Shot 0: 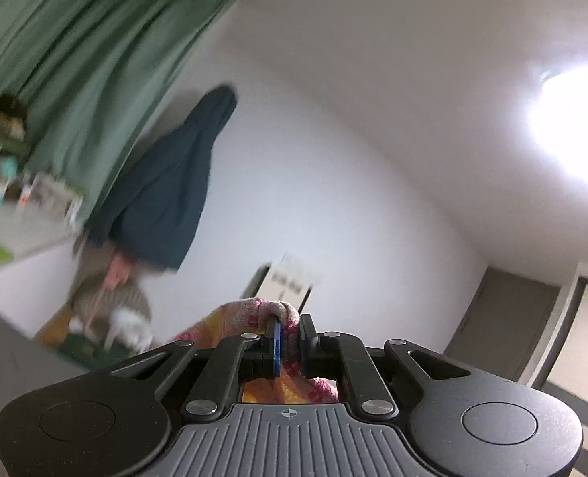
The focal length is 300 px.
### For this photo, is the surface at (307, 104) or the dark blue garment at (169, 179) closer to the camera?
Looks like the dark blue garment at (169, 179).

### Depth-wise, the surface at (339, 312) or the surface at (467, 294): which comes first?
The surface at (339, 312), by the look of it.

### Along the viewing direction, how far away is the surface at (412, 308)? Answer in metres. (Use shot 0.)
Roughly 2.23 m from the viewpoint.

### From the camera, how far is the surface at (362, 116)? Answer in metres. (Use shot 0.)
It's 1.69 m away.

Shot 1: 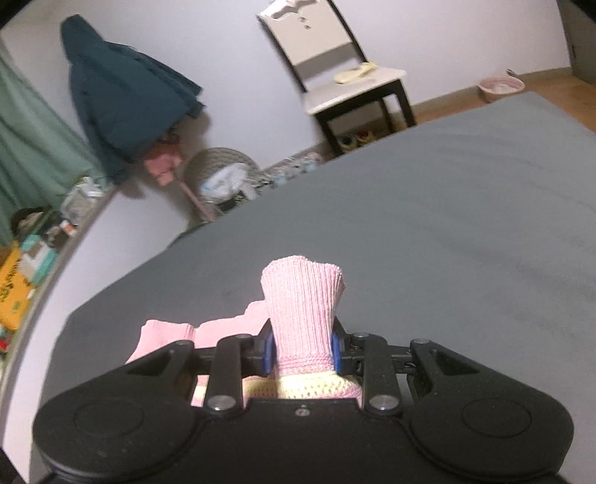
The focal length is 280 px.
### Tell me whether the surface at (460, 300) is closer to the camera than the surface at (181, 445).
No

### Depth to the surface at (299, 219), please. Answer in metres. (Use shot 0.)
Approximately 1.86 m.

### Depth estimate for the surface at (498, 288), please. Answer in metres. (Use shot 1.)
Its depth is about 0.19 m.

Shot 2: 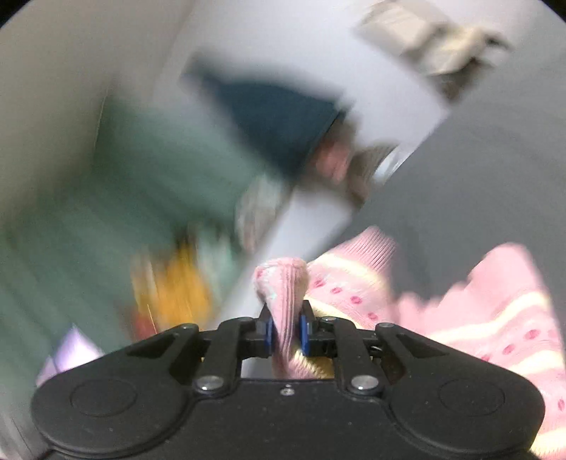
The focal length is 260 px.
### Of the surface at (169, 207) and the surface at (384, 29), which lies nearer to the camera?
Going with the surface at (384, 29).

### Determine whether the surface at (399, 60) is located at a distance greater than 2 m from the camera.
No

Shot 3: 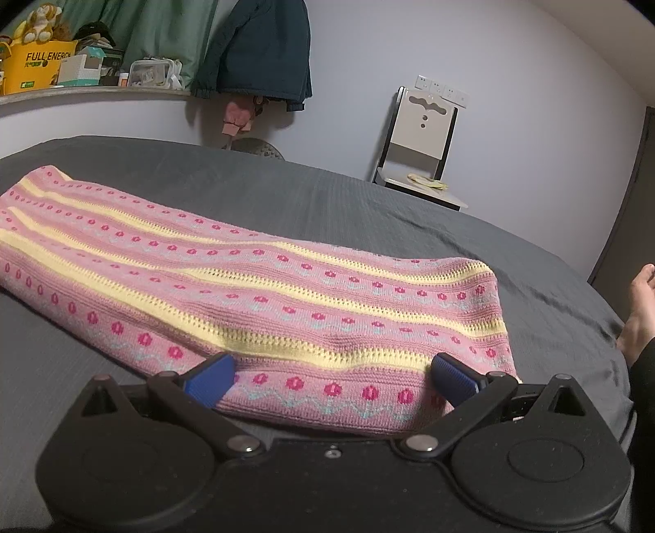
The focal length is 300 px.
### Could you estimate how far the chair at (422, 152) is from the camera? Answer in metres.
It's roughly 1.51 m from the lens.

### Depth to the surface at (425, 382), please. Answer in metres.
I'd estimate 0.13 m.

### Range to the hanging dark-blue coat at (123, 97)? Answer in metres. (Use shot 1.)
I'd estimate 0.85 m.

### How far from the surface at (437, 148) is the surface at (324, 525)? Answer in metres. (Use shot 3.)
About 1.76 m, straight-line.

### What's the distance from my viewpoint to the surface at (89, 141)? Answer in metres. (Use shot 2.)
About 1.14 m from the camera.

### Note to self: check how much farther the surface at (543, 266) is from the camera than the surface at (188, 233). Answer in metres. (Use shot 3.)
Estimated 0.34 m.

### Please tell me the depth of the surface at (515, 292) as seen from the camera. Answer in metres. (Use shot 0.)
Roughly 2.03 m from the viewpoint.

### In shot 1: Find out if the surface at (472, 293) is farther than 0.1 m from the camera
Yes

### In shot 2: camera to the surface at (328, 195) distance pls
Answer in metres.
Estimated at 1.65 m.

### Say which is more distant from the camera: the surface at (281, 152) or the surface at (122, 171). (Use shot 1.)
That's the surface at (281, 152).

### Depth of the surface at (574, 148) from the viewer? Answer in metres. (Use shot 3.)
1.45 m or so.

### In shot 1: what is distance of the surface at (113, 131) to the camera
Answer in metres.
0.92 m.

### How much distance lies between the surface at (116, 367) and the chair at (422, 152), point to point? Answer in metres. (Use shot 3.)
Around 1.69 m.

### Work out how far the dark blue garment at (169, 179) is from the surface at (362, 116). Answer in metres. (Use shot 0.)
Estimated: 1.17 m.

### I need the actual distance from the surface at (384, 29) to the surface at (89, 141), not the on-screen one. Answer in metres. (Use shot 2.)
Roughly 1.80 m.

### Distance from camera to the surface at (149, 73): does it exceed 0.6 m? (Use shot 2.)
Yes

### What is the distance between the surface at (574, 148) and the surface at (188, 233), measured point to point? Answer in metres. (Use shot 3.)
It comes to 2.33 m.

